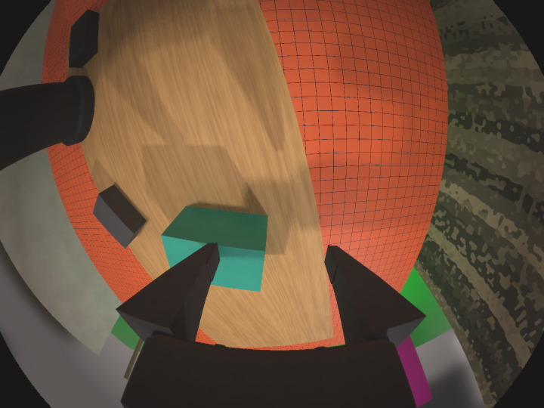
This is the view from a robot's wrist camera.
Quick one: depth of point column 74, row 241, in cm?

Somewhere near 30.1 cm.

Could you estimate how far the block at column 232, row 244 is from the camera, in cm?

Close to 13.4 cm.

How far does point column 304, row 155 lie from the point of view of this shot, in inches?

It's roughly 6.0 in from the lens.

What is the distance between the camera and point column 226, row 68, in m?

Point column 226, row 68 sits about 0.121 m away.

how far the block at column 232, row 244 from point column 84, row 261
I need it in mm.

roughly 563 mm

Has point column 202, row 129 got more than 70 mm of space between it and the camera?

yes

